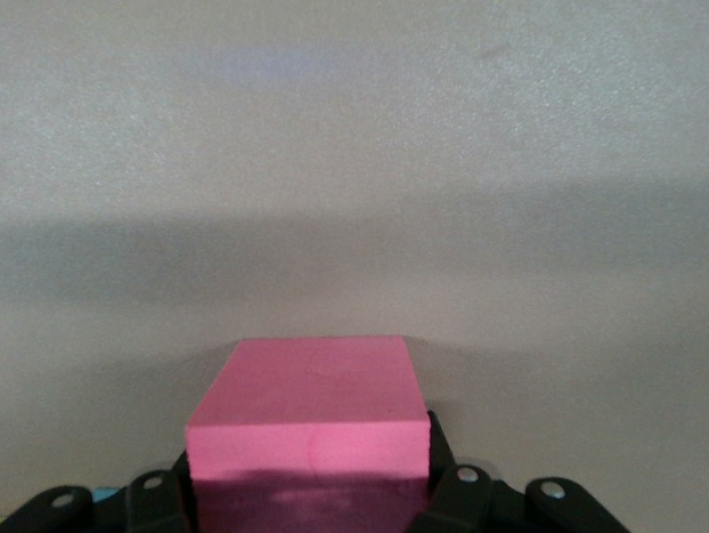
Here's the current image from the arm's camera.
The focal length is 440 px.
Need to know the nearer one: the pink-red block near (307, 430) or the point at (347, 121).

the pink-red block near (307, 430)

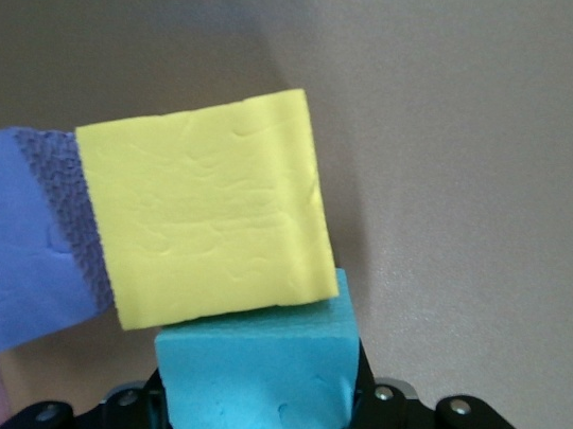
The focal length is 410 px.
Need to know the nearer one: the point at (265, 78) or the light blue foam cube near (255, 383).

the light blue foam cube near (255, 383)

